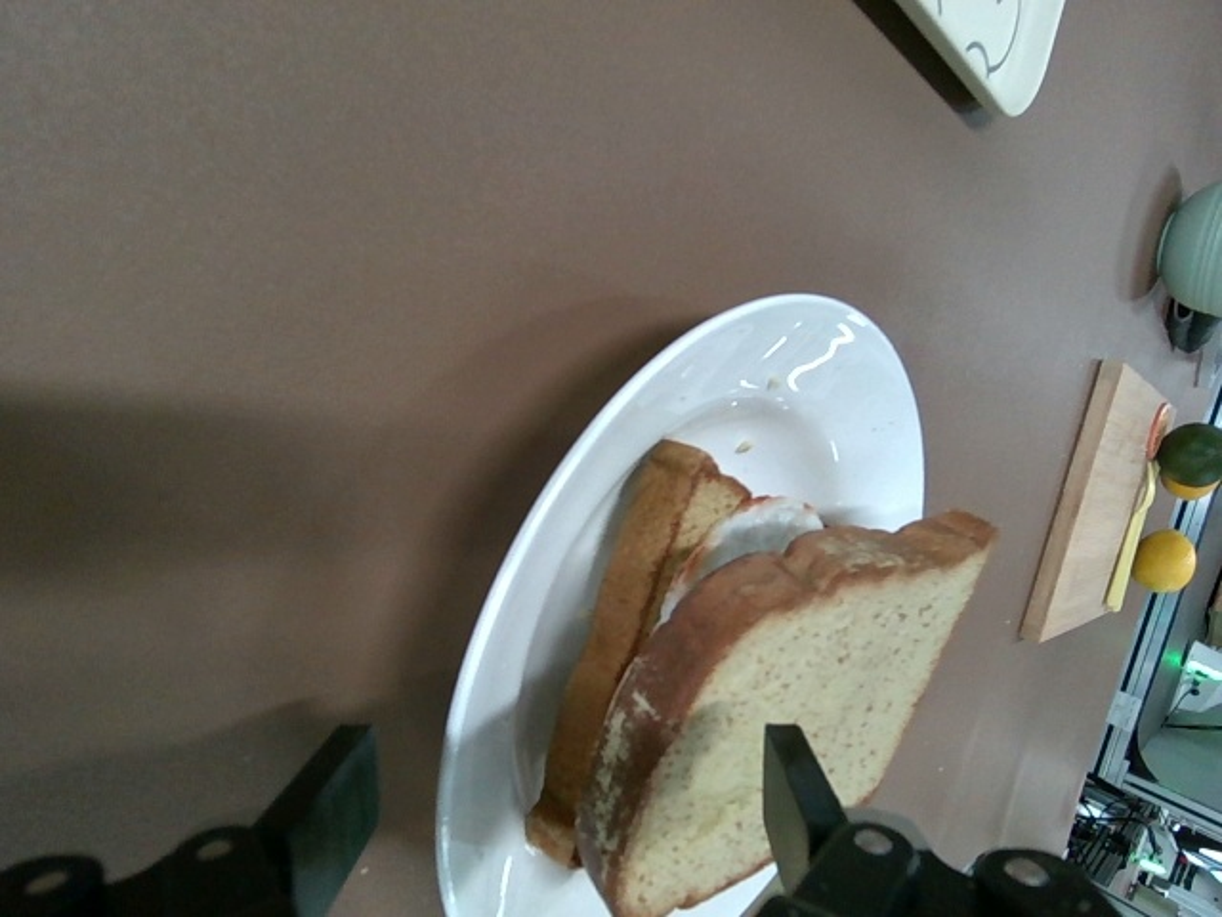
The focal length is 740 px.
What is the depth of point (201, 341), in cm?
12.7
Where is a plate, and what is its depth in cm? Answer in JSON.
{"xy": [787, 386], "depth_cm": 22.8}
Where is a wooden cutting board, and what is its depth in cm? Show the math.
Location: (1104, 476)
Edge pixels: (1061, 632), (1136, 374)
Size in pixels = sqrt((1136 - 1061)^2 + (632 - 374)^2) = 269 px
True size ≈ 23.3 cm
Distance from the camera = focal length * true size / size in pixels = 740 * 23.3 / 269 = 64.1 cm
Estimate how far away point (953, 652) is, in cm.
49.2
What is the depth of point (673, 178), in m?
0.20
